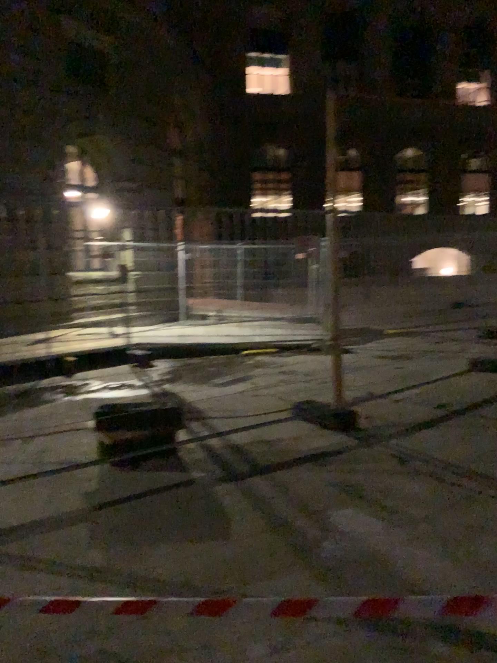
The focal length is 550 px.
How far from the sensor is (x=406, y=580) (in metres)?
2.55

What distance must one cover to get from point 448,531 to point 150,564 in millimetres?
1599

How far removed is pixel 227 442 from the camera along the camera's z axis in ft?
15.3

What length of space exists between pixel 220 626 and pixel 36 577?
1036 millimetres

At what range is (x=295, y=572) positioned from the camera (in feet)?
8.73

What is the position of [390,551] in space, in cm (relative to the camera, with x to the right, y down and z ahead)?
(73, 116, 282)

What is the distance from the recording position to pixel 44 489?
3.79 meters

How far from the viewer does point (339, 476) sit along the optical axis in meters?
3.86

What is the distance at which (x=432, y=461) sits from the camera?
13.3ft

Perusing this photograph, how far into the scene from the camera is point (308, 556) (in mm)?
2807

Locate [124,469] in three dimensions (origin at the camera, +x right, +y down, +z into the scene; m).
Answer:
(-0.92, 1.08, 4.12)

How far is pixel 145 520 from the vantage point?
129 inches

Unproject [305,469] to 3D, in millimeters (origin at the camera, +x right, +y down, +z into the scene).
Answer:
(426, 1059, 4043)

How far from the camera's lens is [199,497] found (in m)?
3.59

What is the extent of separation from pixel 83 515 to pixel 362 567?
171 cm
